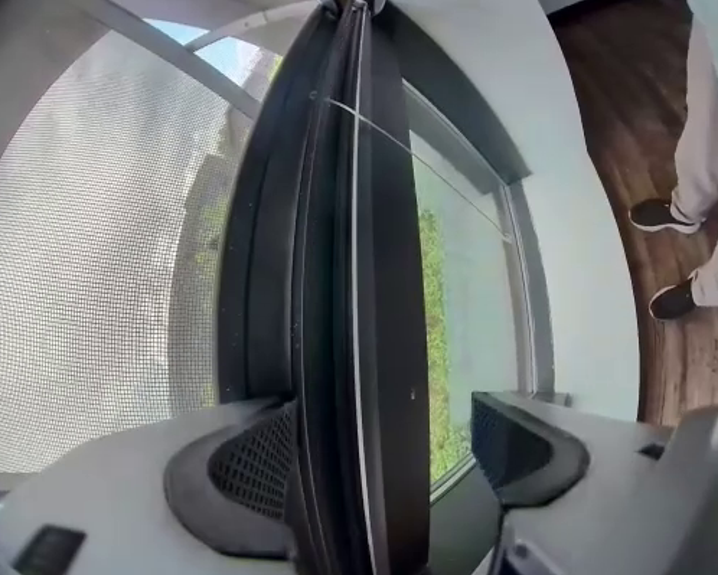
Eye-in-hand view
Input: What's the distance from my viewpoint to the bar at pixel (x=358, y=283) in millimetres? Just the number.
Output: 126
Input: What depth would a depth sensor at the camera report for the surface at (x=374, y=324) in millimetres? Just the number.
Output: 130
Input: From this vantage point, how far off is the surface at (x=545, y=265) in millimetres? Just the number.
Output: 626
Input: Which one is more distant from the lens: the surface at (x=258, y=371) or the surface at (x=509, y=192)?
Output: surface at (x=509, y=192)
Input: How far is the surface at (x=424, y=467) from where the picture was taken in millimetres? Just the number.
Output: 143
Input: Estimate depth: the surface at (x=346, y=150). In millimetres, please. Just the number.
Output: 142
